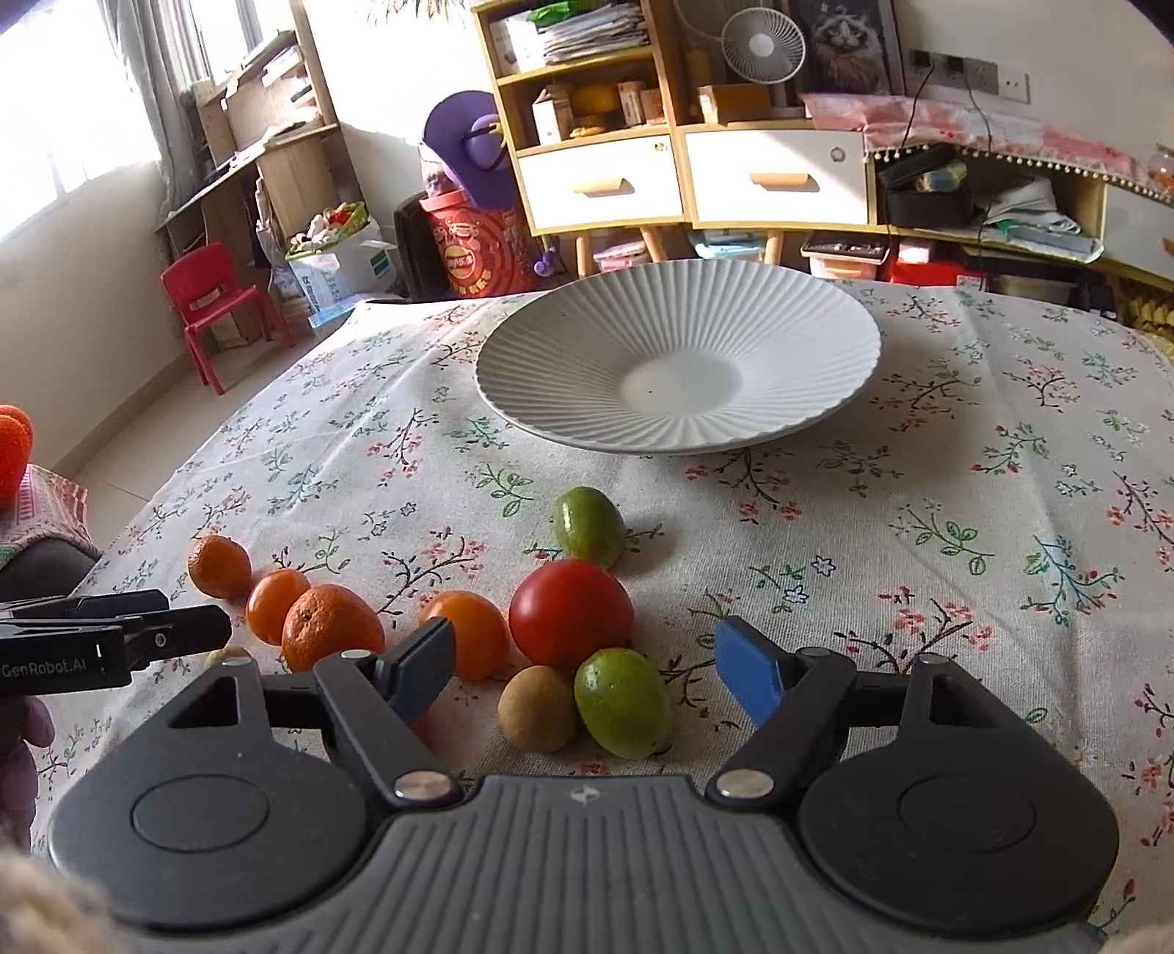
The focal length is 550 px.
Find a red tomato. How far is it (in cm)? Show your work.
Position in the image: (569, 610)
Edges: (516, 642), (621, 585)
Apparent size = sqrt((621 - 516)^2 + (642 - 585)^2) = 119 px
True size ≈ 3.9 cm
Distance = focal length * true size / apparent size = 550 * 3.9 / 119 = 18.0 cm
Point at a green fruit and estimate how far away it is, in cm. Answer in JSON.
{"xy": [621, 693], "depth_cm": 14.5}
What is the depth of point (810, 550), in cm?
19.2
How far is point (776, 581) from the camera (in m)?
0.185
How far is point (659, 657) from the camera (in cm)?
17.4
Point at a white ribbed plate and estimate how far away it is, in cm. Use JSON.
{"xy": [674, 356], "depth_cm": 31.3}
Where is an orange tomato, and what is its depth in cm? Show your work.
Position in the image: (483, 637)
Edges: (443, 592), (495, 669)
Apparent size = sqrt((495 - 443)^2 + (669 - 592)^2) = 93 px
True size ≈ 3.2 cm
Distance = focal length * true size / apparent size = 550 * 3.2 / 93 = 18.9 cm
